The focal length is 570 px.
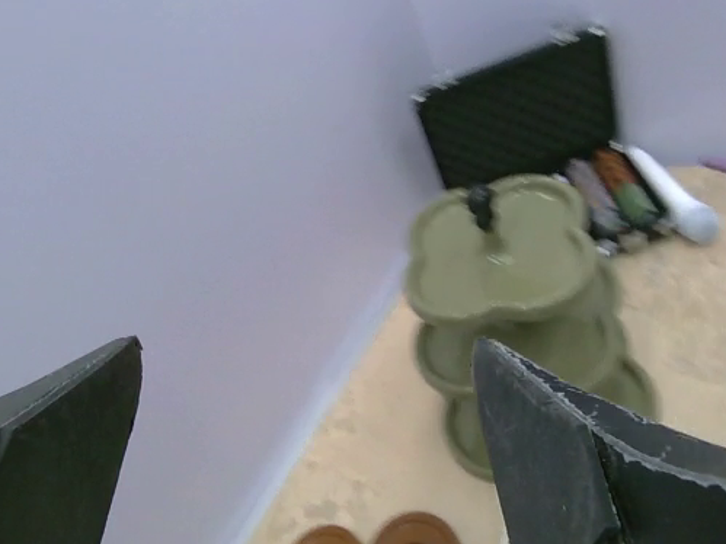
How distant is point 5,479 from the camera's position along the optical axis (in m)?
0.084

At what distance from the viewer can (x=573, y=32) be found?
851 mm

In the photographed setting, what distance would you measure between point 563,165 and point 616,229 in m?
0.188

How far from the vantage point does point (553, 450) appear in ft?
0.320

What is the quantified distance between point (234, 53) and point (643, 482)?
708 mm

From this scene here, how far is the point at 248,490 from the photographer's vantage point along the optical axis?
783mm

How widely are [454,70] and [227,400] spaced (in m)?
0.684

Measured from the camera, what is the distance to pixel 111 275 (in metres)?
0.589

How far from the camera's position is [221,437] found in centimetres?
73.6

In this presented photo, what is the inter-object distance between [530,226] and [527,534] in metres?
0.516

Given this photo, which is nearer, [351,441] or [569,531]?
[569,531]

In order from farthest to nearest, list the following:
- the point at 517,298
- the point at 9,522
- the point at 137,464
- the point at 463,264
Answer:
1. the point at 137,464
2. the point at 463,264
3. the point at 517,298
4. the point at 9,522

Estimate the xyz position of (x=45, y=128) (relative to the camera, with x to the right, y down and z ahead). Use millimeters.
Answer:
(-301, -136, 518)

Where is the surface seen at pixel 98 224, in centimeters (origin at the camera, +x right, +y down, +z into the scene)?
(-27.4, -4.9, 57.1)

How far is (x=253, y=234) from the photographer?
0.741 meters

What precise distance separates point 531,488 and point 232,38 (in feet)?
2.243

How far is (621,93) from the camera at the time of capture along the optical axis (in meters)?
0.891

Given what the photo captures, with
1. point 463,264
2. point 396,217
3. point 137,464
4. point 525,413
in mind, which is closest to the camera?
point 525,413

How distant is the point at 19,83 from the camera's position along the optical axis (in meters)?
0.495

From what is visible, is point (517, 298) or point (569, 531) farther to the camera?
point (517, 298)

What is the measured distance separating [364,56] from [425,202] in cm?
30.5

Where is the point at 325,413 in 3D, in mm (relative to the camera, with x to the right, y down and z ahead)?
(-57, 210, 845)

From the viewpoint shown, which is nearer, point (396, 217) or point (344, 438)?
point (344, 438)
